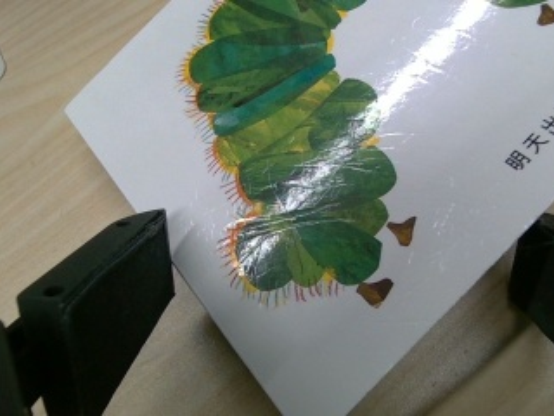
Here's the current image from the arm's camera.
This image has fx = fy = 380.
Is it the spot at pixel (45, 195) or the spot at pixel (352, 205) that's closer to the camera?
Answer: the spot at pixel (352, 205)
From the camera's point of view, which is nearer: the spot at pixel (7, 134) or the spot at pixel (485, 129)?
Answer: the spot at pixel (485, 129)
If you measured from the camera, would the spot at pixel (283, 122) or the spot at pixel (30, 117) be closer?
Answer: the spot at pixel (283, 122)
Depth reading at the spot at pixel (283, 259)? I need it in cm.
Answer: 8.5cm
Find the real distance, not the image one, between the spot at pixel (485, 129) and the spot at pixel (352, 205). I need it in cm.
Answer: 3.3cm
